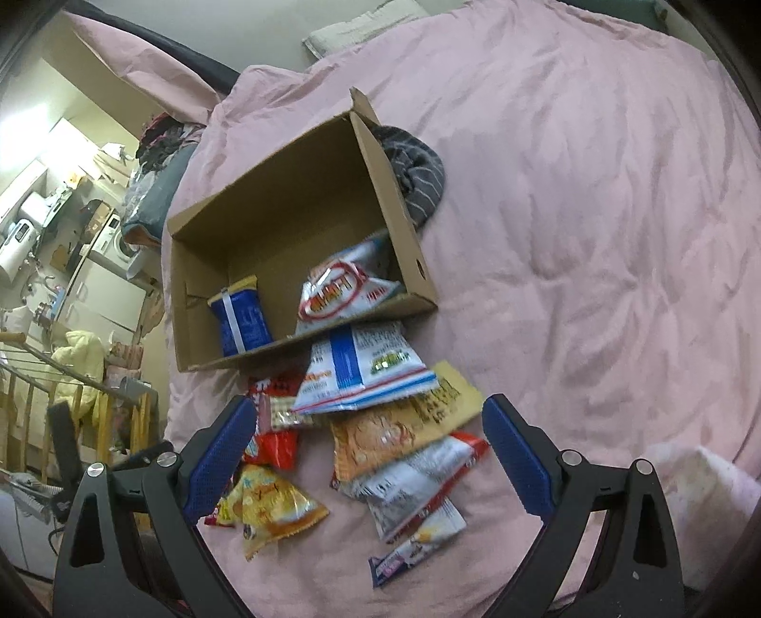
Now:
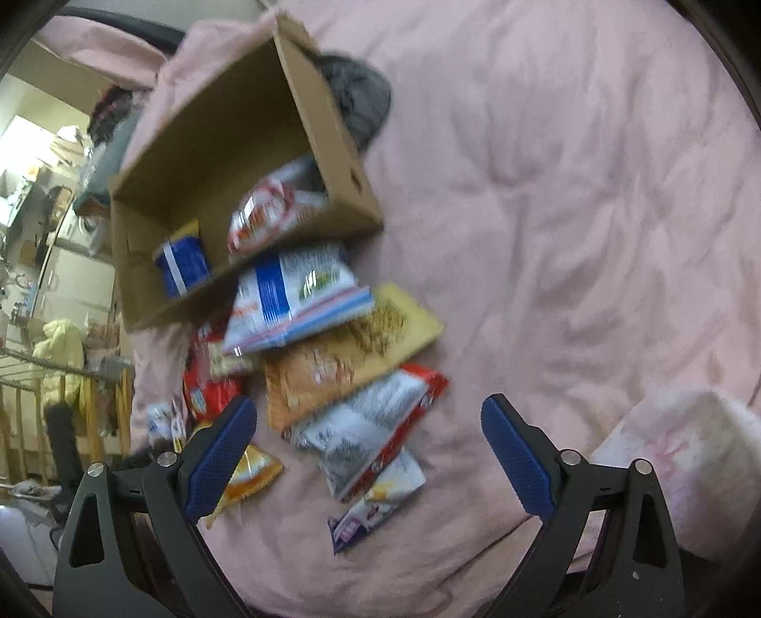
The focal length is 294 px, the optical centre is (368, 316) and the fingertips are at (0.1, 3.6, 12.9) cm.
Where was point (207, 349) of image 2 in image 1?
[269, 402]
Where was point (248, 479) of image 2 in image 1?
[293, 521]
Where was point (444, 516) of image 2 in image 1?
[477, 555]
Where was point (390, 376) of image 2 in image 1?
[443, 440]
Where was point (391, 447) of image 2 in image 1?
[438, 498]
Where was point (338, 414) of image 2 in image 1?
[397, 469]
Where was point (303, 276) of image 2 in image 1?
[375, 353]
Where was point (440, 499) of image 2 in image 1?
[475, 541]
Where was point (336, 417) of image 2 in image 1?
[395, 472]
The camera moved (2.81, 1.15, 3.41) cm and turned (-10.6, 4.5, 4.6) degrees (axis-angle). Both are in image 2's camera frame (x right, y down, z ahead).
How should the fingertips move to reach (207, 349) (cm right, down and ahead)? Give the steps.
Same point in image 1: (269, 402)
Lens distortion: too large to triangulate
Depth by eye ≈ 22.4 cm
Right of the camera ≈ -13.8 cm
Down from the camera ≈ 2.8 cm
Offset = (right, down, depth) − fingertips = (-13.8, 2.8, 22.4) − (0.1, 3.6, 12.9) = (-13.9, -0.8, 9.5) cm
Would closing now pinch that exact spot? no
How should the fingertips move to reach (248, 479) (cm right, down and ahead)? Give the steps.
Same point in image 1: (293, 521)
Lens distortion: too large to triangulate
Depth by eye ≈ 19.5 cm
Right of the camera ≈ -9.6 cm
Down from the camera ≈ 13.1 cm
Offset = (right, down, depth) − fingertips = (-9.6, 13.1, 19.5) − (0.1, 3.6, 12.9) = (-9.7, 9.5, 6.6) cm
Would closing now pinch that exact spot? no
